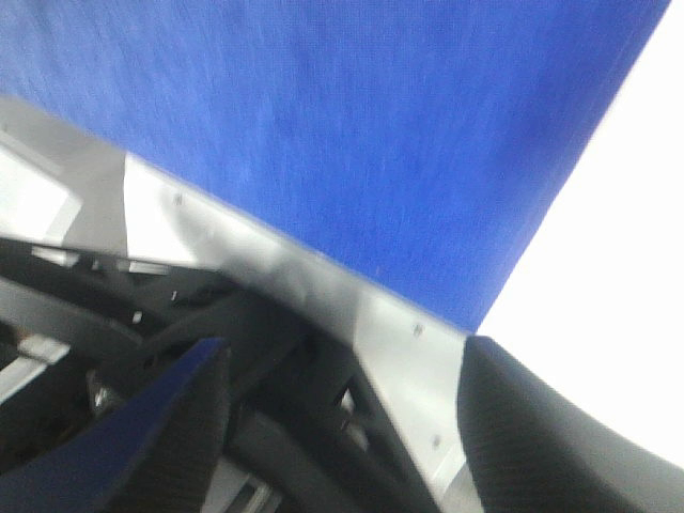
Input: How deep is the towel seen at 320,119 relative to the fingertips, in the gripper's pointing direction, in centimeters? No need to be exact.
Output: 11cm.
